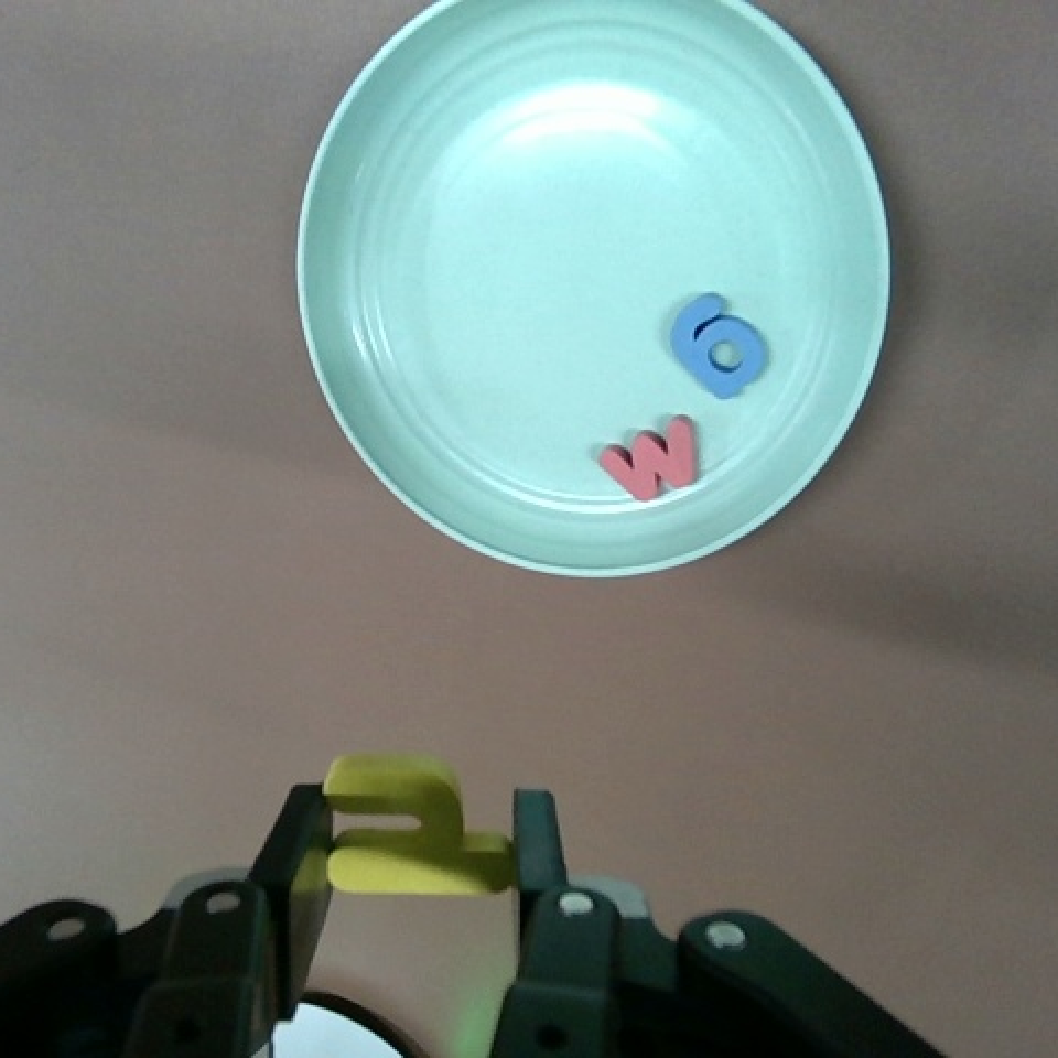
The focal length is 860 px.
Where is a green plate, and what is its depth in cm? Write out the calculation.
Location: (543, 170)
Opposite edges: (300, 287), (887, 287)
Apparent size = 887 - 300 = 587 px
True size ≈ 19.6 cm
Depth = focal length * true size / apparent size = 860 * 19.6 / 587 = 28.7 cm
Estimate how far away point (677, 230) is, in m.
0.283
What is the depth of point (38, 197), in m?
0.365
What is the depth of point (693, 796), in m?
0.386
